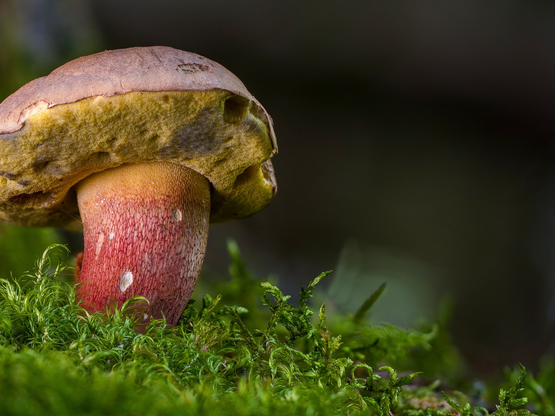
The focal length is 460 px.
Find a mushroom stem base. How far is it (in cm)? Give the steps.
Pixel: (143, 237)
Endpoints: (142, 321), (156, 162)
Apparent size = sqrt((156 - 142)^2 + (321 - 162)^2) = 160 px
True size: about 4.5 cm
Depth = focal length * true size / apparent size = 460 * 4.5 / 160 = 12.9 cm
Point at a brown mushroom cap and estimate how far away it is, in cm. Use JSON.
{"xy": [116, 136], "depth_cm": 11.2}
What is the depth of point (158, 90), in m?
0.10
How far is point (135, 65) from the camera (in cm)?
10.3
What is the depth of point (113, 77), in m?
0.10
